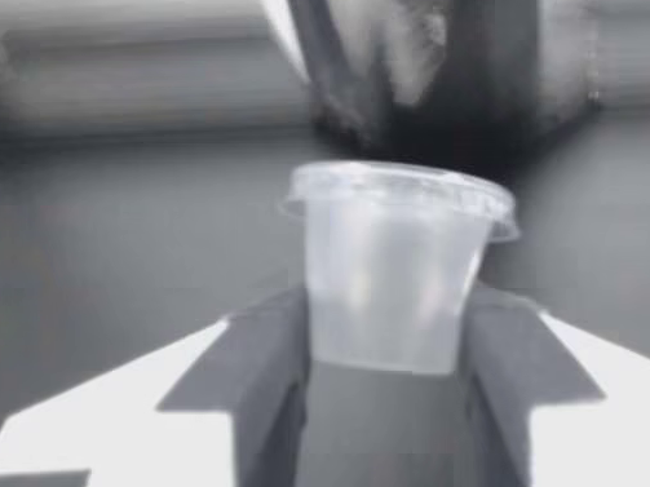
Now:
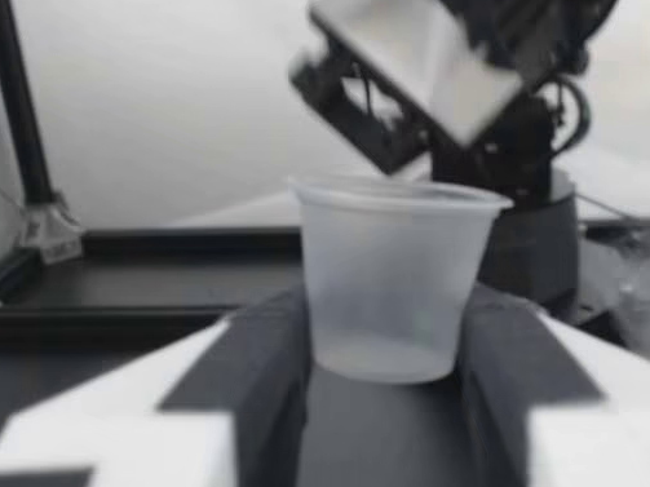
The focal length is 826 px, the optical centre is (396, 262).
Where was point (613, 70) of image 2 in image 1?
out of view
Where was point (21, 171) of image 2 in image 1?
out of view
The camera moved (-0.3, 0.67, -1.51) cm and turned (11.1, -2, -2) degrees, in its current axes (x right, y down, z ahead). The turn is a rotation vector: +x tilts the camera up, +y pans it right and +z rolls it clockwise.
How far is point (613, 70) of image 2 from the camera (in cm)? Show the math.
Match in image 1: out of view, so can't triangulate
Depth: about 83.6 cm
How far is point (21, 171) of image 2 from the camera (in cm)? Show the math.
Match in image 1: out of view, so can't triangulate
Depth: about 80.3 cm
